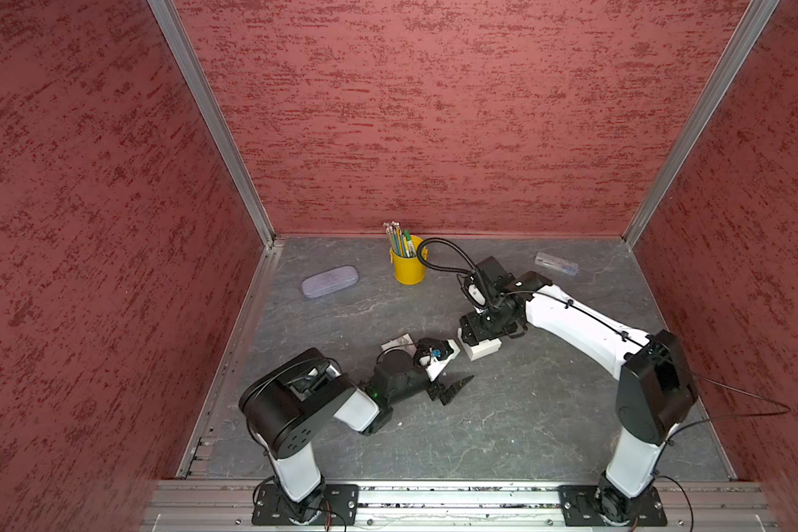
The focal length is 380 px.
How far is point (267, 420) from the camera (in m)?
0.471
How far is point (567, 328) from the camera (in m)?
0.571
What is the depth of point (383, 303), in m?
1.070
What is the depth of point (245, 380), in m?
0.942
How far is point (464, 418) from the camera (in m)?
0.872
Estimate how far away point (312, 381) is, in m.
0.553
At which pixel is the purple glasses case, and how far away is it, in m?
(328, 280), 1.074 m
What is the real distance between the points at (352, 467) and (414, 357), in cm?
26.4
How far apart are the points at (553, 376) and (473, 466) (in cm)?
29.5
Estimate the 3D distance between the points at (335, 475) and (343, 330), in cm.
35.4
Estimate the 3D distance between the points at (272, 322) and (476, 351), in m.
0.570
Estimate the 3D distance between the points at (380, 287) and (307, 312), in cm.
21.6
